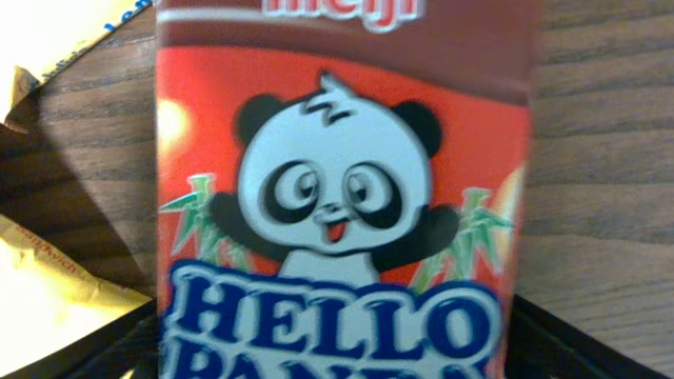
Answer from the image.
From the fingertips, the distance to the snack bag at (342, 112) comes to 2.4 in.
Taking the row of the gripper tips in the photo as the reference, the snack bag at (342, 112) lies above it.
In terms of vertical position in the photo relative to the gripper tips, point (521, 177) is further up.
